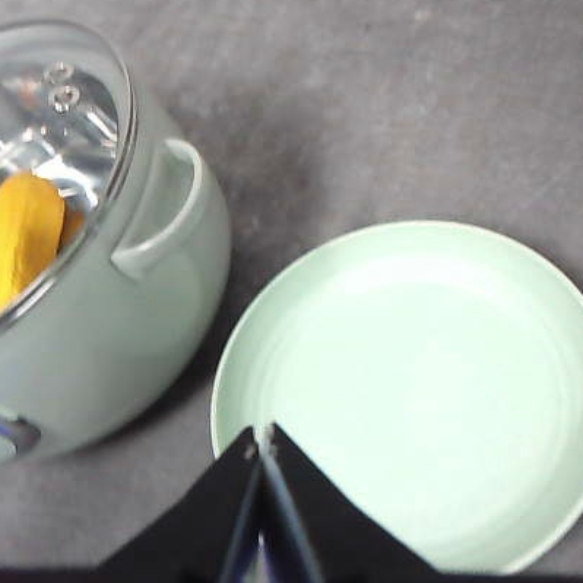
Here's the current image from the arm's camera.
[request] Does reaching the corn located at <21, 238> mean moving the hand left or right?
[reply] Left
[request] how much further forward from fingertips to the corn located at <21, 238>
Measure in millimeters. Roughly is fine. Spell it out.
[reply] Two hundred sixty-six millimetres
